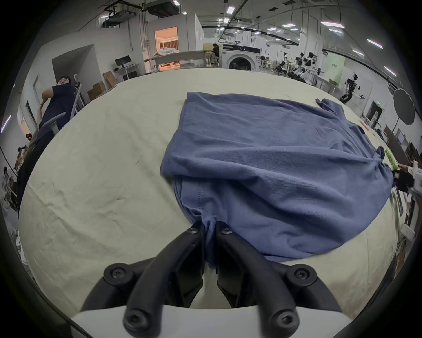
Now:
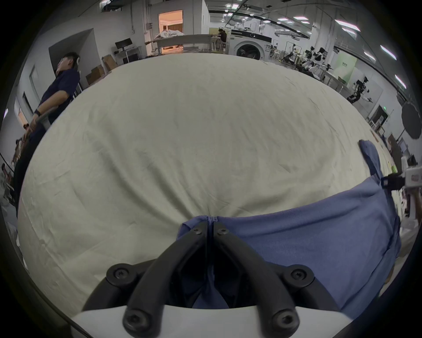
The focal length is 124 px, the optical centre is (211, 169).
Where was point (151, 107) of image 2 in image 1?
[157, 106]
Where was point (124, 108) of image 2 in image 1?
[135, 108]
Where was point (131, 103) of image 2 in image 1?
[140, 105]
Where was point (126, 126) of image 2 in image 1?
[138, 117]
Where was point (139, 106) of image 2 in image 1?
[148, 106]
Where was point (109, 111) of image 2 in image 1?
[122, 110]
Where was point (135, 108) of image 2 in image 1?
[144, 107]
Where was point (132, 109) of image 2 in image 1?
[142, 108]
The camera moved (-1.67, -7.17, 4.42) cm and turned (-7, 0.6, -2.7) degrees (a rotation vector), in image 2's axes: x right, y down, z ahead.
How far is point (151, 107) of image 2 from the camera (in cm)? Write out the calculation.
Same point in image 1: (157, 106)
Lens distortion: too large to triangulate
Depth ≈ 17.1 cm
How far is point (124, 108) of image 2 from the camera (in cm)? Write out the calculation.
Same point in image 1: (135, 108)
Lens distortion: too large to triangulate
Depth ≈ 17.5 cm
